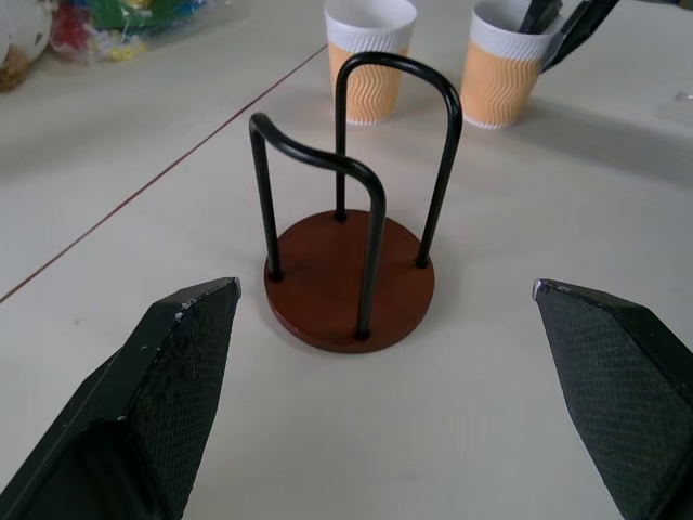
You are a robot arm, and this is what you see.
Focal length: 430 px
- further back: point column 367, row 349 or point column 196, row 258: point column 196, row 258
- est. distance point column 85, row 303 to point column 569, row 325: 244 mm
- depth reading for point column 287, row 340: 228 mm
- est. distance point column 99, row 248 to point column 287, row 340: 135 mm
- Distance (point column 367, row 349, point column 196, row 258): 118 mm
